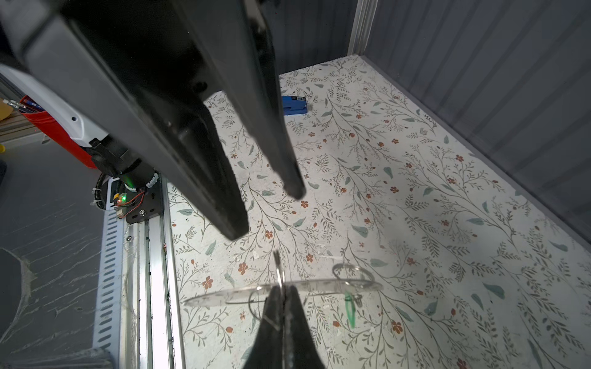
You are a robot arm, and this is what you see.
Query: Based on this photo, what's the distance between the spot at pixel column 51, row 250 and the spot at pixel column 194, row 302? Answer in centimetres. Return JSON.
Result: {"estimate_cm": 31.0}
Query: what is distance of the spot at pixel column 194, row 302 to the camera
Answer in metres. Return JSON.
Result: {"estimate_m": 0.347}
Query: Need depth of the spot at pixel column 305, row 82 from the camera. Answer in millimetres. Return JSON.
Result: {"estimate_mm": 679}
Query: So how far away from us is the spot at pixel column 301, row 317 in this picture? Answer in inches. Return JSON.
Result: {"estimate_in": 2.9}
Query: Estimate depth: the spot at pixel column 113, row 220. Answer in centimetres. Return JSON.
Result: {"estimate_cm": 43.2}
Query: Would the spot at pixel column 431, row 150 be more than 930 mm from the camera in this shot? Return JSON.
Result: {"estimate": false}
